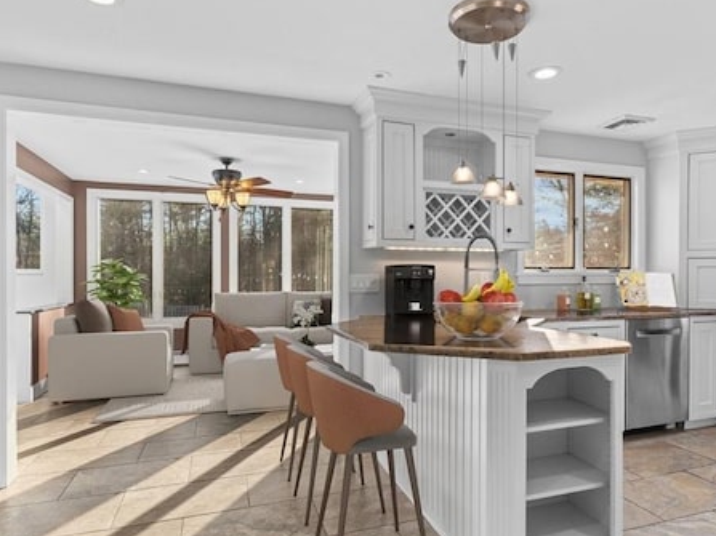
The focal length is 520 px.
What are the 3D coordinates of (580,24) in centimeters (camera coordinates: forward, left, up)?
(257, -112, 122)

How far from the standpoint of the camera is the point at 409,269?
364 centimetres

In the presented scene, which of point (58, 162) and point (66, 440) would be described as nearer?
point (66, 440)

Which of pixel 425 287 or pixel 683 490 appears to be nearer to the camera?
pixel 683 490

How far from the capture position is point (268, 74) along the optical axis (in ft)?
11.0

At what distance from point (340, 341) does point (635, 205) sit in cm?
301

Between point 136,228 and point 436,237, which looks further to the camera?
point 136,228

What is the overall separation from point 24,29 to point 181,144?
8.32ft

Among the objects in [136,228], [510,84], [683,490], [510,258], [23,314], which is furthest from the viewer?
[136,228]

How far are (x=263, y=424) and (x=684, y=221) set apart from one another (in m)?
3.91

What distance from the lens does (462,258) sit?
4.18 metres

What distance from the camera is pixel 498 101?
3.74m

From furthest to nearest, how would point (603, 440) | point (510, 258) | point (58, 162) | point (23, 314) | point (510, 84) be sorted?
point (58, 162), point (23, 314), point (510, 258), point (510, 84), point (603, 440)

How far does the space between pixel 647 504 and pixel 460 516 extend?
1198 mm

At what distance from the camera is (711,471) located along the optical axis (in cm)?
298

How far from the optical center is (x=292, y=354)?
266 centimetres

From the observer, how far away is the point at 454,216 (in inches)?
153

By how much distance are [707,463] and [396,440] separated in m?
2.42

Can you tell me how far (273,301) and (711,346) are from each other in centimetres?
515

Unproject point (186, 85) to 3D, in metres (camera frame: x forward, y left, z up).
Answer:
(3.58, 1.10, 1.19)

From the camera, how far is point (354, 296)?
3918 millimetres

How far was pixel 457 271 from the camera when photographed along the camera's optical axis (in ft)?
13.6

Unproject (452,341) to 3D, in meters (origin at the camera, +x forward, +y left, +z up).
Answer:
(2.14, -0.40, -0.31)
